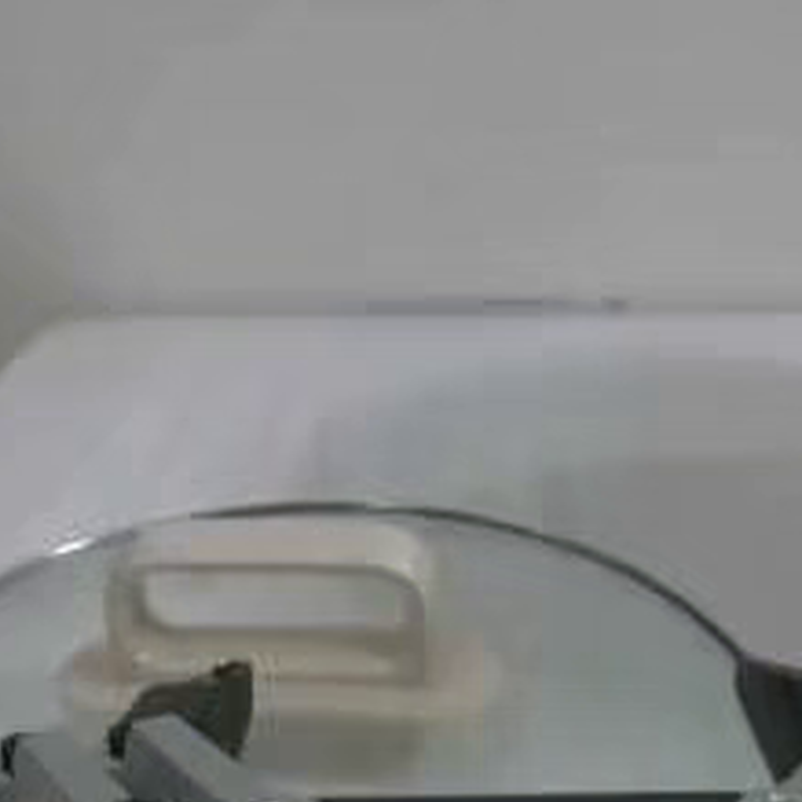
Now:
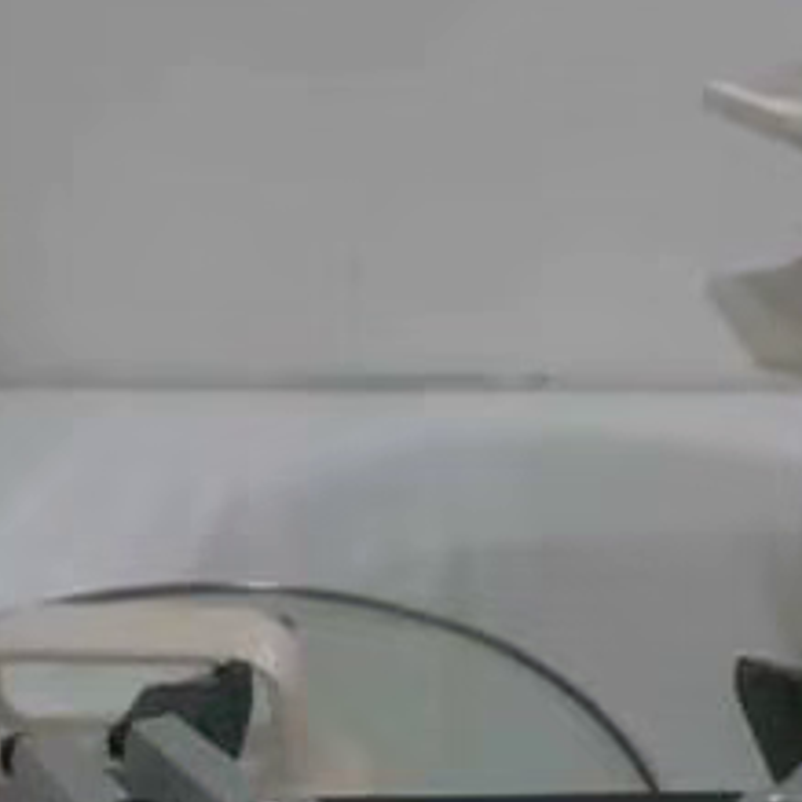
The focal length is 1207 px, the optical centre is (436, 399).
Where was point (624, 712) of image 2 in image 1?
[727, 621]
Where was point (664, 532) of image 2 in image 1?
[753, 449]
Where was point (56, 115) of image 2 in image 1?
[136, 46]
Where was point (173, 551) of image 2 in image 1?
[274, 473]
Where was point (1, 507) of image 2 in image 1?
[103, 433]
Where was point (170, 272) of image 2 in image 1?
[250, 201]
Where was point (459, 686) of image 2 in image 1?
[566, 598]
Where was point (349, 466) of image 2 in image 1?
[436, 389]
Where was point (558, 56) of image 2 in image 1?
out of view
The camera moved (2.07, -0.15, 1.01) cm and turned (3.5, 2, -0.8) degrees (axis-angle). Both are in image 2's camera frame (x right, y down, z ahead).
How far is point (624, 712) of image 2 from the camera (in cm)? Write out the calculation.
Match in image 1: (727, 621)
Lens distortion: small
With the camera's turn undone = (727, 621) rotated by (-3.5, -2, 0.8) degrees = (683, 700)
Disparity in x = 683 - 624 = 59 px
Pixels from centre = 683 - 436 = 247 px
Depth = (focal length * move right - pixels from centre * move ahead) / disparity = (1207 * 2.07 - 247 * 1.01) / 59 = (2498.49 - 249.47) / 59 = 2249.02 / 59 = 38.1 cm
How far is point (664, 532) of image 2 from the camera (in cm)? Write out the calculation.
Match in image 1: (753, 449)
Lens distortion: small
With the camera's turn undone = (753, 449) rotated by (-3.5, -2, 0.8) degrees = (708, 527)
Disparity in x = 708 - 664 = 44 px
Pixels from centre = 708 - 436 = 272 px
Depth = (focal length * move right - pixels from centre * move ahead) / disparity = (1207 * 2.07 - 272 * 1.01) / 44 = (2498.49 - 274.72) / 44 = 2223.77 / 44 = 50.5 cm
